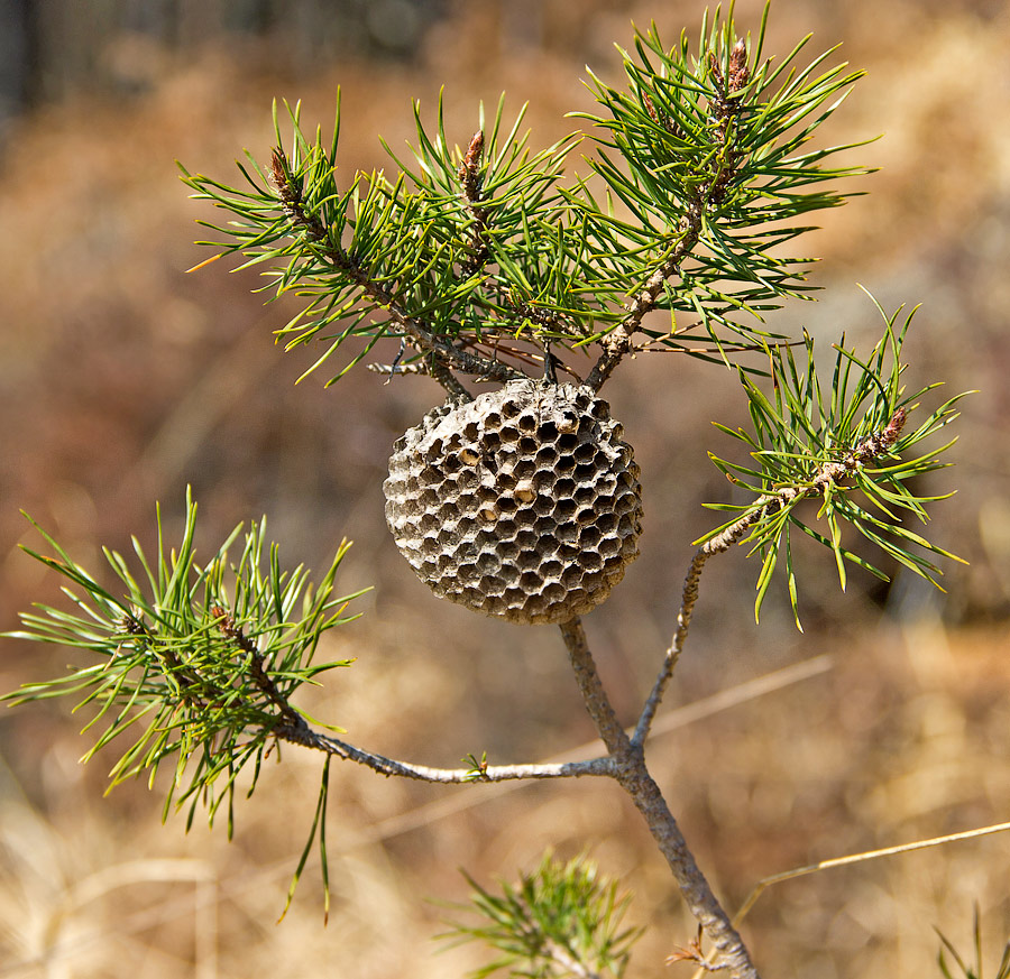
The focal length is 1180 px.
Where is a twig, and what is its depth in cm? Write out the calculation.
Location: (690, 216)
Edge pixels: (599, 388), (744, 45)
Size in pixels = sqrt((744 - 599)^2 + (388 - 45)^2) = 372 px
Physical size ≈ 8.7 cm
Distance from the camera = focal length * physical size / size in pixels = 1180 * 8.7 / 372 = 27.6 cm
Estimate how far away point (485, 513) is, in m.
0.274
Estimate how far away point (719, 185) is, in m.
0.274
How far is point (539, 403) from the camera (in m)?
0.272
